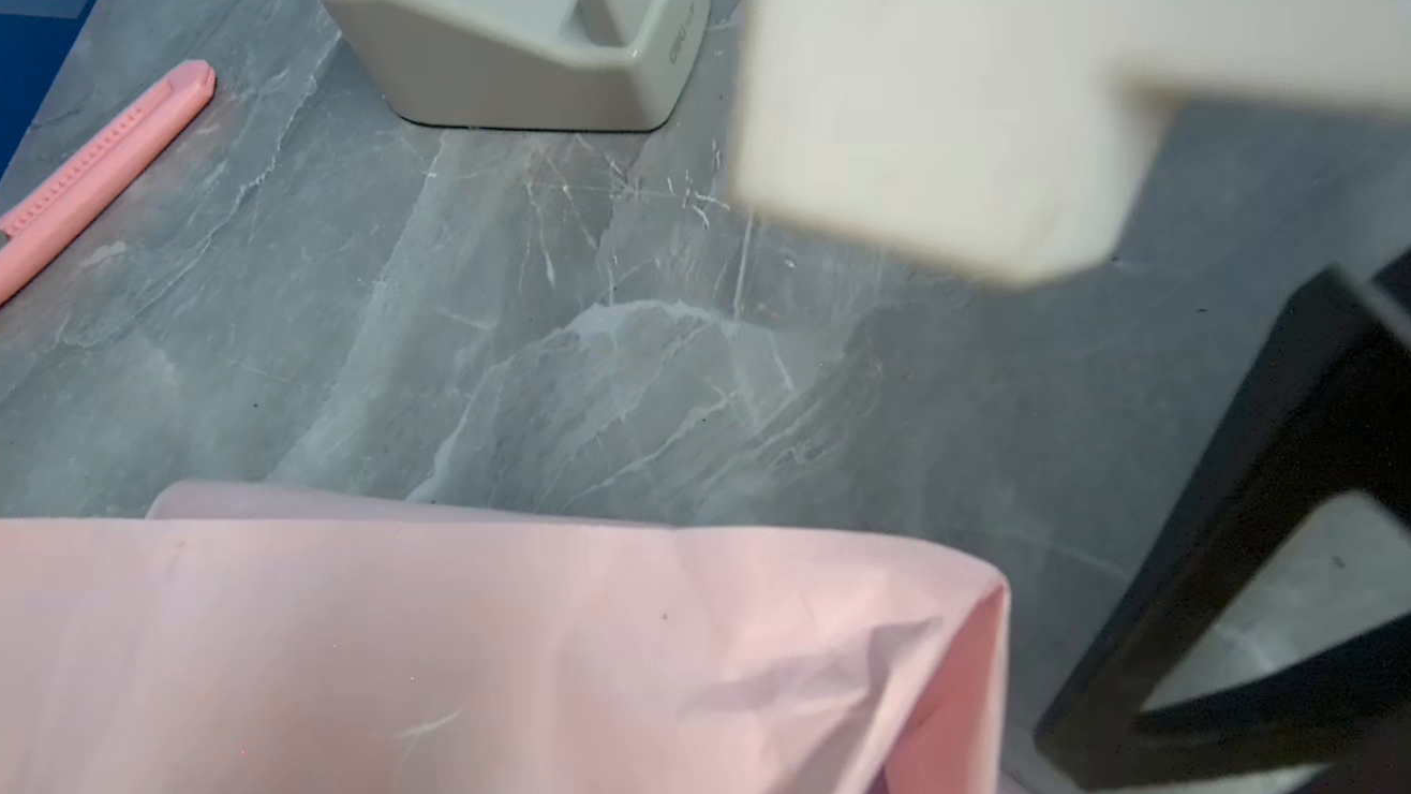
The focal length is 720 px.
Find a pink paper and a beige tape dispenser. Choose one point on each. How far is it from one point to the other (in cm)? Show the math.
Pink paper: pixel (305, 761), depth ≈ 11.1 cm
Beige tape dispenser: pixel (516, 15), depth ≈ 21.6 cm
Difference in the image plane ≈ 17.3 cm
Depth difference = 21.6 - 11.1 = 10.5 cm
Straight-line distance = √(difference in the image plane² + depth difference²) = √(17.3² + 10.5²) = 20.2 cm
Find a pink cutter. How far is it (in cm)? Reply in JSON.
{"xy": [71, 192], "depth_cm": 30.0}
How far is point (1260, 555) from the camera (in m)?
0.098
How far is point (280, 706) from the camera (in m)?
0.114
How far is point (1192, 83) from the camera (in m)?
0.043
